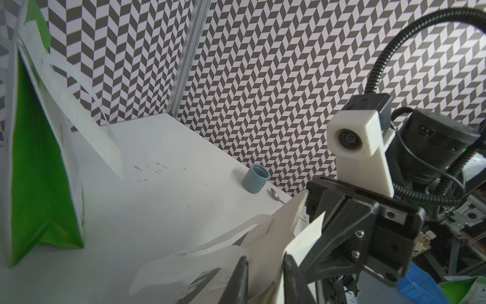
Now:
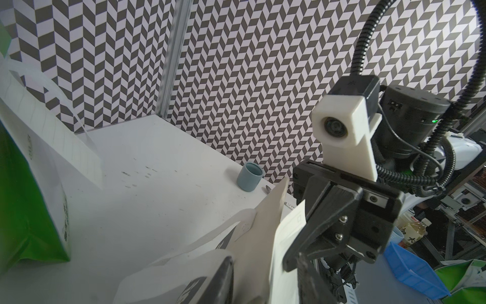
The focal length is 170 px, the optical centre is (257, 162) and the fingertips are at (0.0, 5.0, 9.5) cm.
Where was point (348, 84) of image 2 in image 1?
[362, 100]
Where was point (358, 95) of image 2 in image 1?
[371, 109]
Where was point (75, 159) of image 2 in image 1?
[101, 149]
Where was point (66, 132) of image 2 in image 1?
[94, 125]
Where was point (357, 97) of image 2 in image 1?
[371, 111]
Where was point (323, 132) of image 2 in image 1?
[337, 144]
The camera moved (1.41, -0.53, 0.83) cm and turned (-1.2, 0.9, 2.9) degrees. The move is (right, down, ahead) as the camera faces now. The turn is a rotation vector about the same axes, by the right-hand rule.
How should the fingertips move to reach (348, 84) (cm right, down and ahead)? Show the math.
Same point in image 1: (362, 100)
Lens distortion: small
With the camera's turn undone = (362, 100) rotated by (1.2, -0.9, -2.9) degrees = (356, 91)
Disparity in x = 356 - 348 = 8 px, too small to triangulate
Depth ≈ 13.0 cm
Right of the camera ≈ 7.0 cm
Down from the camera ≈ -5.7 cm
Offset = (right, down, depth) - fingertips = (7.0, -5.7, 13.0) - (0.0, 5.0, 9.5) = (7.0, -10.7, 3.5) cm
Between the fingers? no
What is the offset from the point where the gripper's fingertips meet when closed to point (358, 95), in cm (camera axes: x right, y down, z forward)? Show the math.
Same point in image 1: (371, 109)
Lens distortion: small
With the camera's turn undone = (371, 109) rotated by (1.2, -0.9, -2.9) degrees = (365, 100)
Disparity in x = 365 - 358 = 7 px, too small to triangulate
Depth ≈ 12.1 cm
Right of the camera ≈ 7.1 cm
Down from the camera ≈ -4.5 cm
Offset = (right, down, depth) - fingertips = (7.1, -4.5, 12.1) - (0.0, 5.0, 9.5) = (7.1, -9.5, 2.6) cm
Between the fingers? no
